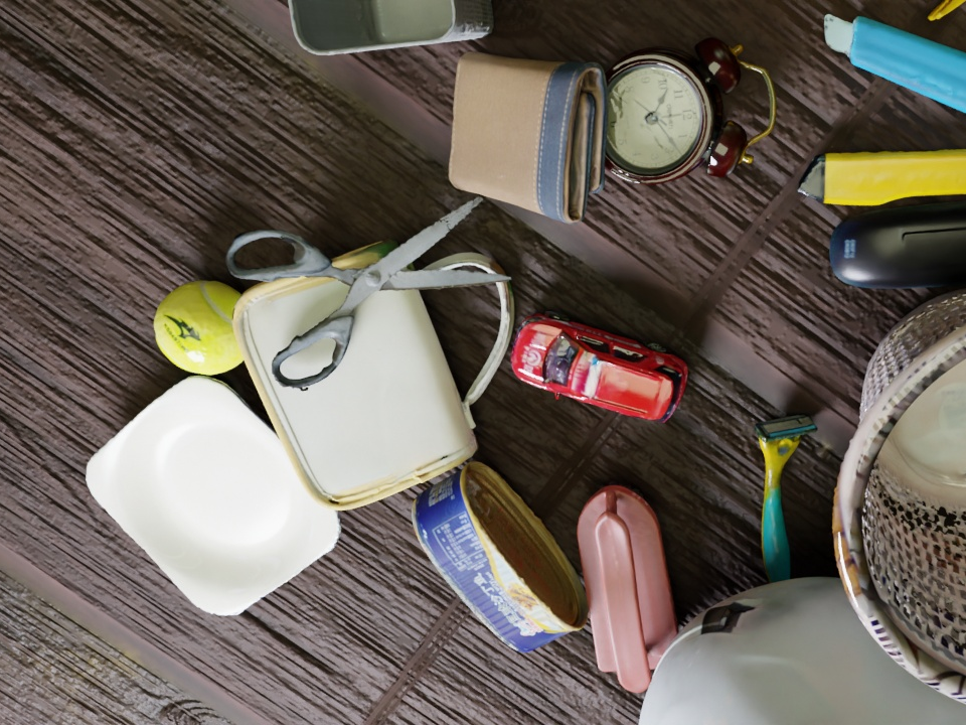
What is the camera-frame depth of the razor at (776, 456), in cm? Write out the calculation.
Edge pixels: (780, 417), (787, 579)
True span across the view: about 11.3 cm
Span in pixels = sqrt((787 - 780)^2 + (579 - 417)^2) = 162 px
Focal length: about 920 px
Depth = focal length * true span / span in pixels = 920 * 11.3 / 162 = 64.2 cm
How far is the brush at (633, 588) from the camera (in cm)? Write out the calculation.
Edge pixels: (611, 485), (644, 691)
True span across the view: about 14.7 cm
Span in pixels = sqrt((644 - 611)^2 + (691 - 485)^2) = 209 px
Depth = focal length * true span / span in pixels = 920 * 14.7 / 209 = 64.7 cm
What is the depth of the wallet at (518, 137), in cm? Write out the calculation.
Edge pixels: (553, 61), (554, 220)
True span across the view: about 9.5 cm
Span in pixels = sqrt((554 - 553)^2 + (220 - 61)^2) = 159 px
Depth = focal length * true span / span in pixels = 920 * 9.5 / 159 = 55.0 cm
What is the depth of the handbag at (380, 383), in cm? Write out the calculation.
Edge pixels: (232, 328), (513, 328)
True span across the view: about 19.4 cm
Span in pixels = 513 - 232 = 281 px
Depth = focal length * true span / span in pixels = 920 * 19.4 / 281 = 63.5 cm
